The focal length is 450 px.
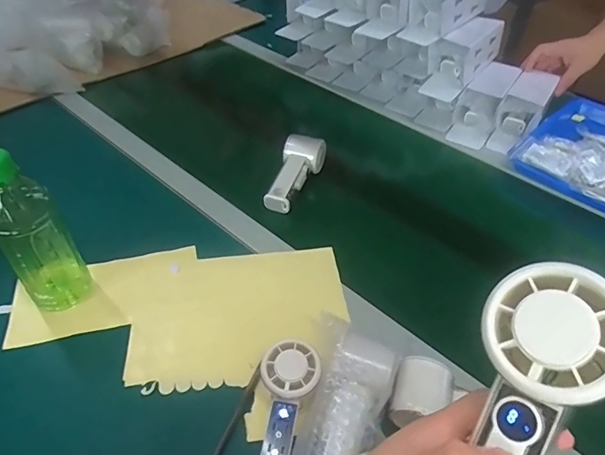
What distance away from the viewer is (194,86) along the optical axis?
120.1cm

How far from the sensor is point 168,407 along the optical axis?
1.544 ft

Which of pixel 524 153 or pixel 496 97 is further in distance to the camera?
pixel 496 97

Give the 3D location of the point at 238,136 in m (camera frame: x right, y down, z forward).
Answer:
(-0.210, -0.300, 1.479)

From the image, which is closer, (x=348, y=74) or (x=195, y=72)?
(x=348, y=74)

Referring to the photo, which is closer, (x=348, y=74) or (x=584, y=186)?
(x=584, y=186)

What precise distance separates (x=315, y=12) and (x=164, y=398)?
82.1 centimetres

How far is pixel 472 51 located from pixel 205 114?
0.778 m

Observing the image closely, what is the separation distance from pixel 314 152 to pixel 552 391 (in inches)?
22.98

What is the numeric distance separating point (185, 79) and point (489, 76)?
2.387ft

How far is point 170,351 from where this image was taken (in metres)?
0.516

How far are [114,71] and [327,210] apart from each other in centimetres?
56.7

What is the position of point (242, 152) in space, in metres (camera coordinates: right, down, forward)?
(-0.207, -0.258, 1.543)

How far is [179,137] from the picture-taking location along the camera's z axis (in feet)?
4.370

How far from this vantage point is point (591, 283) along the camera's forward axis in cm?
18.7

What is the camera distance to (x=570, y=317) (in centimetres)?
18.5

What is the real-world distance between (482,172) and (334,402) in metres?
0.698

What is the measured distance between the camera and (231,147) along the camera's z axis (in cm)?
149.8

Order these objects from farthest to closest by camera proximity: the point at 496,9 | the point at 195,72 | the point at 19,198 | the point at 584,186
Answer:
the point at 496,9, the point at 195,72, the point at 584,186, the point at 19,198

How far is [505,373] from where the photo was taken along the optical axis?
0.191 metres

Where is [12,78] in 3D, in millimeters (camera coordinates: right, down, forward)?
(-548, -282, 855)

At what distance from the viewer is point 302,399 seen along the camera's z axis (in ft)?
1.411

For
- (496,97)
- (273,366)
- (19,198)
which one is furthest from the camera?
(496,97)
